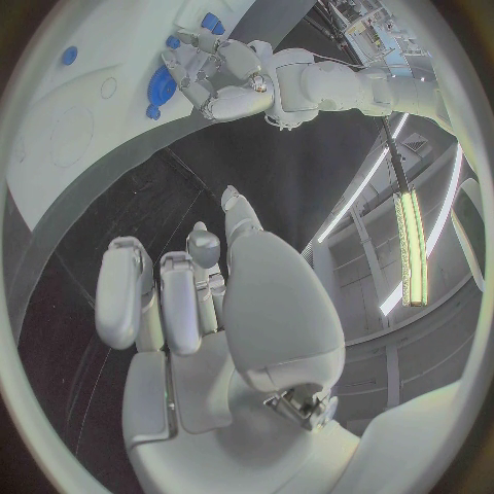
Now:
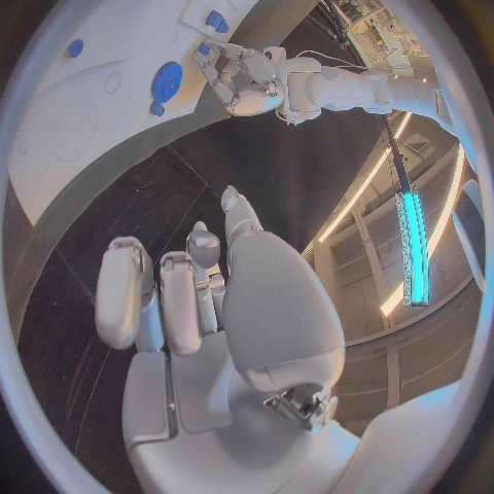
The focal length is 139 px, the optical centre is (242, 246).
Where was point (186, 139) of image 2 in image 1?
[184, 141]
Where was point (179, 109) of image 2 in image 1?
[175, 112]
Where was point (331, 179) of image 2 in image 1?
[330, 179]
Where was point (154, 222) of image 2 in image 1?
[153, 224]
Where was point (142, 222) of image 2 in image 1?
[140, 225]
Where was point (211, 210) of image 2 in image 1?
[209, 211]
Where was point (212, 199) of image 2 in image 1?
[210, 200]
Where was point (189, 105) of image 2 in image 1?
[185, 108]
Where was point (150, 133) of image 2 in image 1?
[147, 136]
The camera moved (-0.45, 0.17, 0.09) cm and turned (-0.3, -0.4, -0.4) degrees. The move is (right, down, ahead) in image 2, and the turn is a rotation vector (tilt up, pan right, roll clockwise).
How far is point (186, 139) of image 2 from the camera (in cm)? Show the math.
In image 1: (184, 141)
Lens distortion: too large to triangulate
Depth by eye ≈ 71.0 cm
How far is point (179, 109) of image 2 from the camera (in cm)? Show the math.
In image 1: (175, 112)
Lens distortion: too large to triangulate
Depth by eye ≈ 23.3 cm
